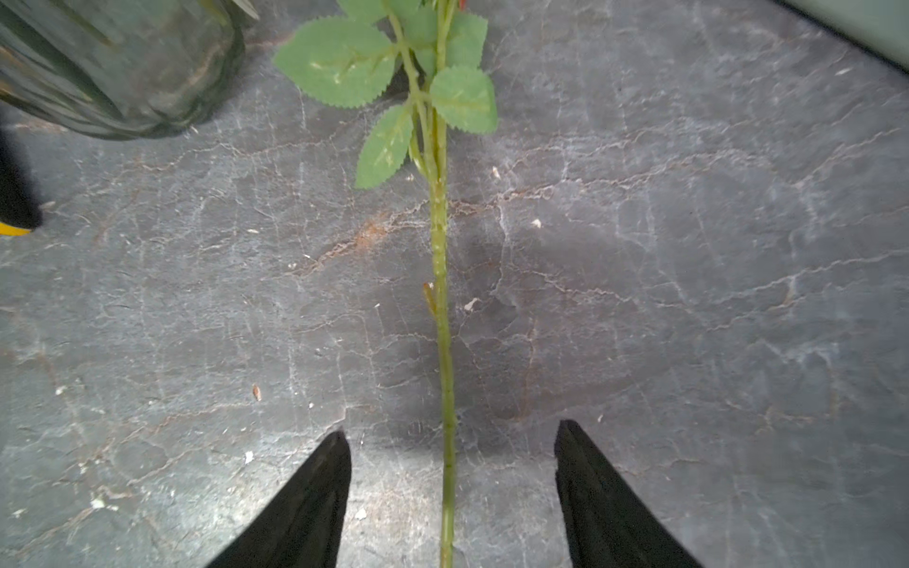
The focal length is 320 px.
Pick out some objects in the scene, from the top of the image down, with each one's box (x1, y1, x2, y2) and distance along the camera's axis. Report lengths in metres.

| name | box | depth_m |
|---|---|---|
| green rose stem | [386, 0, 457, 568] | 0.132 |
| pale green object | [403, 6, 438, 77] | 0.128 |
| pale green object | [447, 11, 488, 68] | 0.138 |
| pale green object | [273, 17, 397, 108] | 0.117 |
| pale green object | [429, 66, 498, 133] | 0.112 |
| pale green object | [356, 104, 414, 189] | 0.121 |

